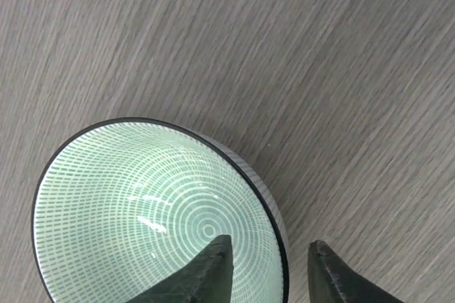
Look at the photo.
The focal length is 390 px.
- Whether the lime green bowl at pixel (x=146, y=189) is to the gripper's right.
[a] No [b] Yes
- a
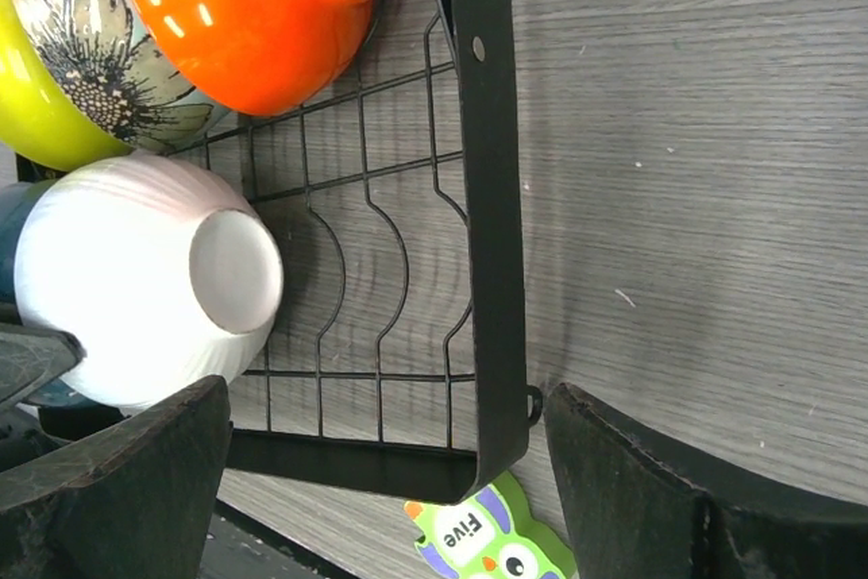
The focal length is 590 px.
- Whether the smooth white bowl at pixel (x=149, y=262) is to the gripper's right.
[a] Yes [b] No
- b
